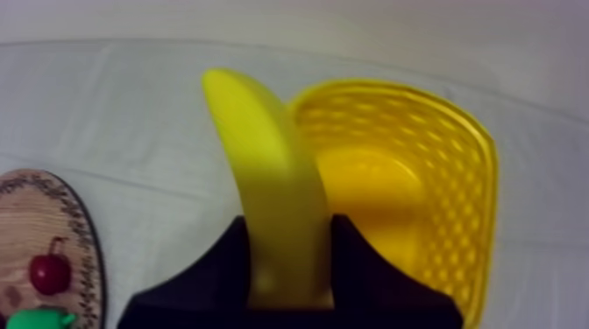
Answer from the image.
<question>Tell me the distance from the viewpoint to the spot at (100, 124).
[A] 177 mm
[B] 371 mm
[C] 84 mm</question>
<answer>[B]</answer>
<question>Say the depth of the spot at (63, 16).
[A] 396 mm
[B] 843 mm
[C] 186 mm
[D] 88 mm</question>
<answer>[A]</answer>
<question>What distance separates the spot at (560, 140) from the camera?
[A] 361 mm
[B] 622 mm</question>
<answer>[A]</answer>
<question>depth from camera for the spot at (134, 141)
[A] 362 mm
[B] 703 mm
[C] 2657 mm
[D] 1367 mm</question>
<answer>[A]</answer>
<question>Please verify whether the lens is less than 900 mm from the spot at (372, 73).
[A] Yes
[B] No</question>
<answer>[A]</answer>
